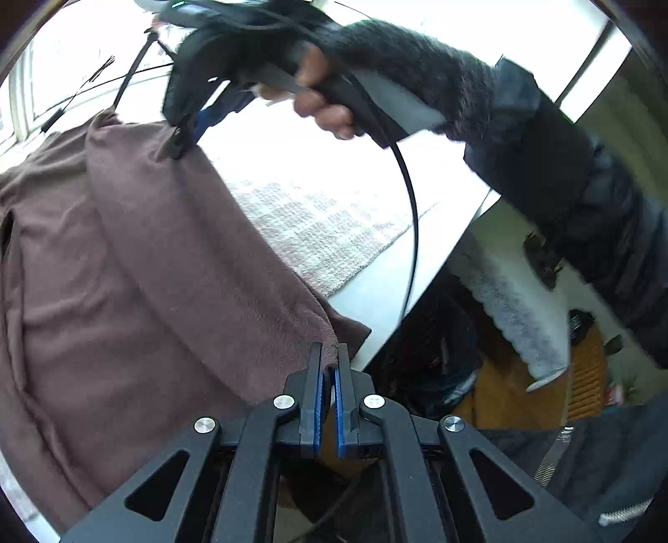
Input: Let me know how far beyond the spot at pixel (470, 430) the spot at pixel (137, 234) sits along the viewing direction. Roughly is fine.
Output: 111 mm
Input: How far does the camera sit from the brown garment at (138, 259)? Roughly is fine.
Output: 168 mm
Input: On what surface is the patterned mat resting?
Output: The patterned mat is on a white tabletop.
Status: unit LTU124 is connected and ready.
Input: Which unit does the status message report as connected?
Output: LTU124
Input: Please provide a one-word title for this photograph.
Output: Folding
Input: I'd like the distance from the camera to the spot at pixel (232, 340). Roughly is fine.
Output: 169 mm
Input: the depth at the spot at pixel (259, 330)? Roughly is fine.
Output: 175 mm
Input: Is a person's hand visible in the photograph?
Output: Yes, it is.
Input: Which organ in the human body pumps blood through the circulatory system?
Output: The heart
